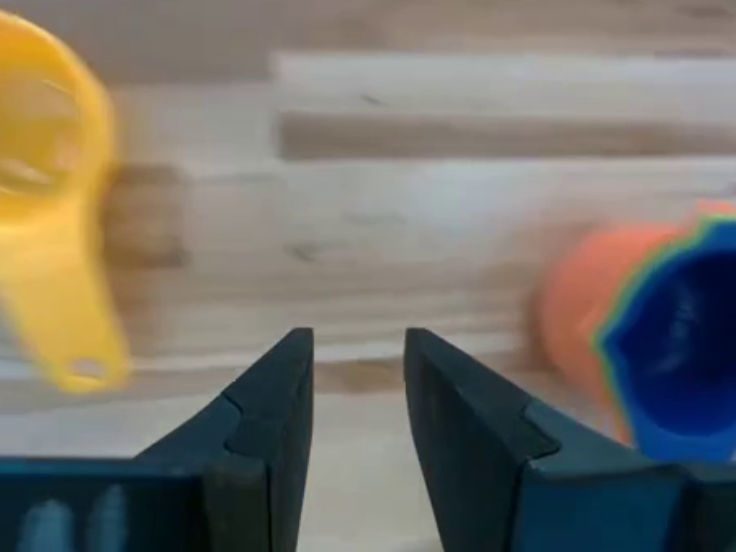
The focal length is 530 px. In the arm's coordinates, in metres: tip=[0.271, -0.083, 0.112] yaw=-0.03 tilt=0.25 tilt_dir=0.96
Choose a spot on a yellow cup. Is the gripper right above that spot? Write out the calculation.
Yellow cup: at (5, 126)
Spot straight below the gripper: (301, 265)
Gap right in the image ≈ -0.111 m
Gap up in the image ≈ 0.056 m
Image right, in the arm's axes = (cos(yaw), sin(yaw)) = (cos(-0.03), sin(-0.03)) = (1.000, -0.030)
Image up, in the arm's axes = (-sin(yaw), cos(yaw)) = (0.030, 1.000)
Move = gap right × image right + gap up × image up = -0.111 × (1.000, -0.030) + 0.056 × (0.030, 1.000) = (-0.109, 0.059) m
Goal = tip + move = (0.271, -0.083) + (-0.109, 0.059) = (0.162, -0.024) m
Distance to move = √((-0.109)² + 0.059²) = 0.124 m
Lined up (within 0.02 m)? 0.124 ≥ 0.02, so no
